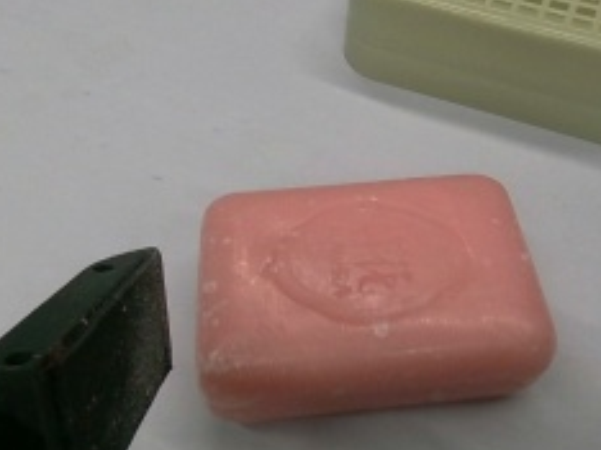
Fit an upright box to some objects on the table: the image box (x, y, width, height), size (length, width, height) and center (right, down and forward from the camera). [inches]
1. pink soap bar: [198, 175, 357, 247], [2.9, 2.0, 1.1], [0.6, 0.8, 5.2] in

